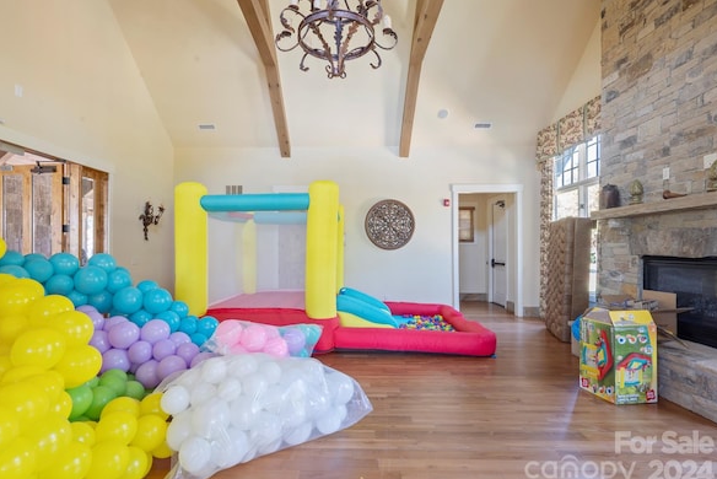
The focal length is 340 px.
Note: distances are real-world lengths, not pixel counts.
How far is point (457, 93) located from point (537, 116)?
1.27 m

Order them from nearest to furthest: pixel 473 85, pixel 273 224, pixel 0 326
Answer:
pixel 0 326 → pixel 273 224 → pixel 473 85

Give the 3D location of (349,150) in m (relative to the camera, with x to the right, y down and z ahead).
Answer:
(-0.16, -1.44, 5.54)

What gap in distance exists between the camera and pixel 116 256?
14.0ft

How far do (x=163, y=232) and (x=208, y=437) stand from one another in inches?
176

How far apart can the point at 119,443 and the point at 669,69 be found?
4452mm

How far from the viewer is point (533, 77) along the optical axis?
4596mm

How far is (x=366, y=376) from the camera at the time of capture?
284 cm

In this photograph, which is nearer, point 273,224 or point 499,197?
point 273,224

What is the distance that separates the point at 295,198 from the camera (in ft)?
10.7

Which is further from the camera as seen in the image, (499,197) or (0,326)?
(499,197)

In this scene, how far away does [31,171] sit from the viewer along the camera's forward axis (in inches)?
139

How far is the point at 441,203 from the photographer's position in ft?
18.1

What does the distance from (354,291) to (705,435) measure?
11.2 feet

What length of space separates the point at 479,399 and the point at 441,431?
567 mm

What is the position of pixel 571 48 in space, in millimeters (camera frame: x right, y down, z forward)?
(2635, -2366, 4318)

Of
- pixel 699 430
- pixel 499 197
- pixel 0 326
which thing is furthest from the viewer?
pixel 499 197

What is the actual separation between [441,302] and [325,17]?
4.36 metres

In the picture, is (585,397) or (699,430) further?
(585,397)

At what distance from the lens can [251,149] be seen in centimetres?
552

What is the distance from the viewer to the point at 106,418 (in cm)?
153

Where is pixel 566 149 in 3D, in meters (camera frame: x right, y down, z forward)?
(2.84, -1.23, 4.75)

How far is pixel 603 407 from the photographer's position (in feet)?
7.74
